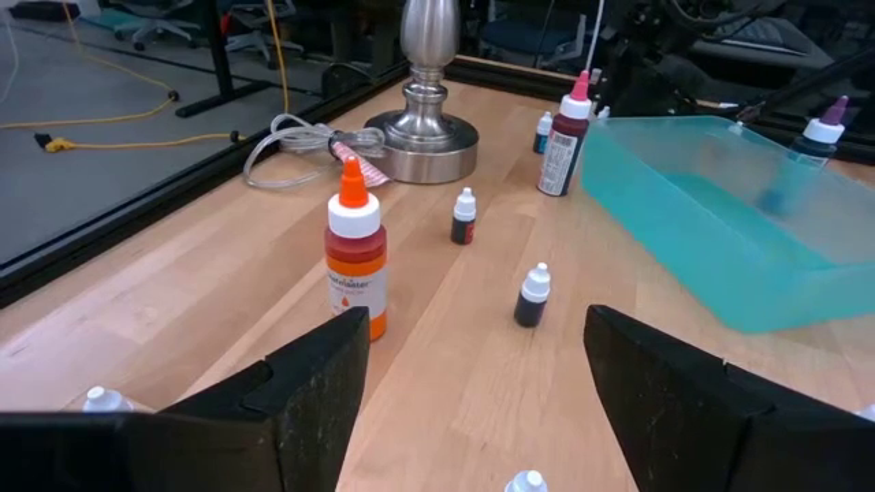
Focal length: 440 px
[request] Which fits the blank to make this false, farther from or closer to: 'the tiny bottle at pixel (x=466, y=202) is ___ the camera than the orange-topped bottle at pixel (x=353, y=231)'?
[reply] closer to
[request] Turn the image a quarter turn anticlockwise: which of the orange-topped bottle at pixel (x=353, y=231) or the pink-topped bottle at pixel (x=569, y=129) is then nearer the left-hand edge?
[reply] the pink-topped bottle
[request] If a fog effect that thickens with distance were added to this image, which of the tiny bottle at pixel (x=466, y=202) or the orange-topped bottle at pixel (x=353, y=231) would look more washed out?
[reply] the tiny bottle
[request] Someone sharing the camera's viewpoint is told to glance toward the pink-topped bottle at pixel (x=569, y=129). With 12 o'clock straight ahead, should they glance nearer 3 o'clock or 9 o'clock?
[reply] 3 o'clock
